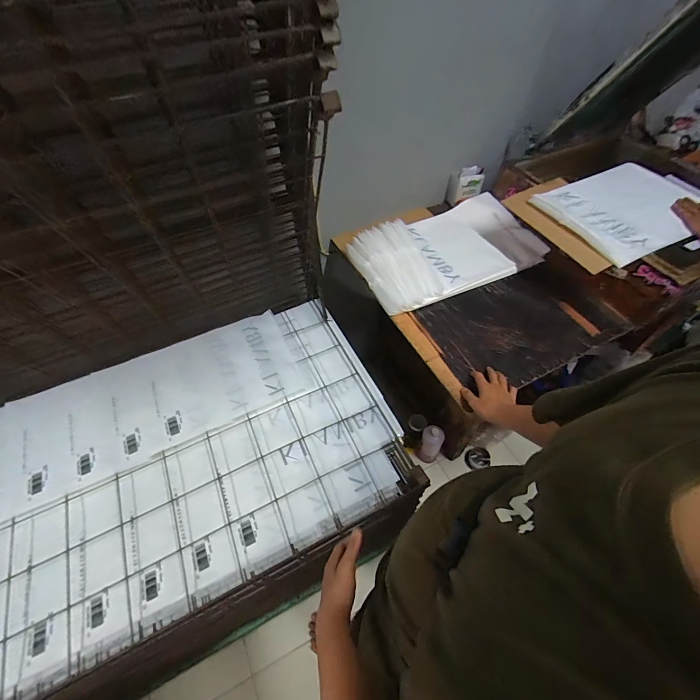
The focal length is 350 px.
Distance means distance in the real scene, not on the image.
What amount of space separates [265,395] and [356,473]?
0.966ft

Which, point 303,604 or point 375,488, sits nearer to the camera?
point 375,488

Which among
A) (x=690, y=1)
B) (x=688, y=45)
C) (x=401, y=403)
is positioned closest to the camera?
(x=690, y=1)

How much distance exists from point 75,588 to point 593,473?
2.922ft

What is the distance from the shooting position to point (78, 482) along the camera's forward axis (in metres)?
0.765

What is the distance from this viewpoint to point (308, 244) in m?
0.924

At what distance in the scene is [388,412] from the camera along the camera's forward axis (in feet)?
2.804

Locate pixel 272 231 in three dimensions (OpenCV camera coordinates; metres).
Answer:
(-0.190, -0.291, 0.859)

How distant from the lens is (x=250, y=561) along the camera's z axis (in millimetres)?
686

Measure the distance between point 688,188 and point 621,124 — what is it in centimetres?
36.5

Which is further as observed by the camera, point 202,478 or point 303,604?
point 303,604

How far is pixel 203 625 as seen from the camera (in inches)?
39.37

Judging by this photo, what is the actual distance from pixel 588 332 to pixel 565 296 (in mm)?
118

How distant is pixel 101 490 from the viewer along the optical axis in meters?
0.759

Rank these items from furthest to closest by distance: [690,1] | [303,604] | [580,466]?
[303,604] > [690,1] > [580,466]

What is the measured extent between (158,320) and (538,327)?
38.54 inches

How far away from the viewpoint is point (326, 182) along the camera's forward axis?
4.410 feet

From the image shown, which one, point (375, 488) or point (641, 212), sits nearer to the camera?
point (375, 488)

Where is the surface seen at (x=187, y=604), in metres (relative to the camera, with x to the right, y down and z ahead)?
(-0.304, 0.477, 0.655)

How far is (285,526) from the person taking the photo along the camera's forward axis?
713 mm

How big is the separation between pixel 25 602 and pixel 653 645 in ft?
3.132

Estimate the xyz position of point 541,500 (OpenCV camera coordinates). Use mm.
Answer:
(134, 105, 244)

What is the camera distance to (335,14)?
0.403 metres
